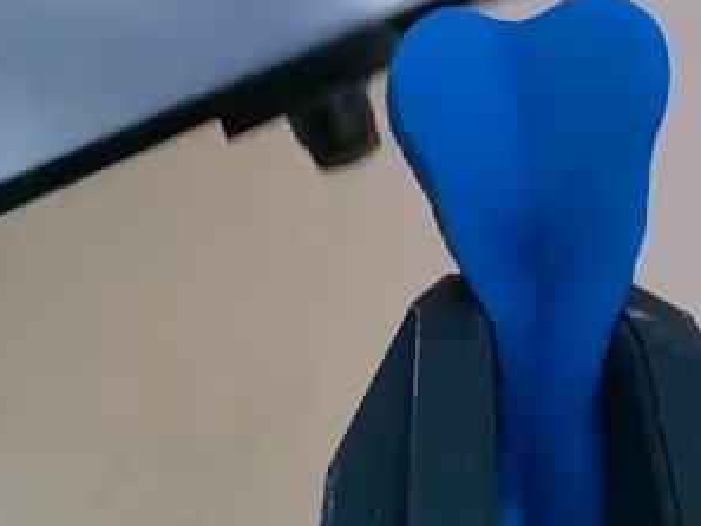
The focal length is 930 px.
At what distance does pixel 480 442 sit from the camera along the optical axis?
85 millimetres

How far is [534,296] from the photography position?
10.4 centimetres

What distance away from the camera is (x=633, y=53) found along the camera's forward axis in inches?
3.91

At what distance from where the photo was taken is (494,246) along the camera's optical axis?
0.339 ft

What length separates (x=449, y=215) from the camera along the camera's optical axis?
103mm

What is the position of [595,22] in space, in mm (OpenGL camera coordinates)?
(27, 27, -101)

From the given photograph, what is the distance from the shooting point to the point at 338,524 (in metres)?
0.080

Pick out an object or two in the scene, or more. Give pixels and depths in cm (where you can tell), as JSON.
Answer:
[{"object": "little black knob", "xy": [333, 119]}, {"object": "eraser", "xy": [532, 222], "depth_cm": 10.3}]

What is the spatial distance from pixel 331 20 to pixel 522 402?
0.090 m

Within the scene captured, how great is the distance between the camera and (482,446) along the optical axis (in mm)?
84

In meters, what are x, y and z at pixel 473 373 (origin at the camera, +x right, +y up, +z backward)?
(0.012, -0.011, -0.094)

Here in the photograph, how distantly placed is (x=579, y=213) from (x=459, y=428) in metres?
0.030

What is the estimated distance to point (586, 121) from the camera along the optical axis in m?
0.101
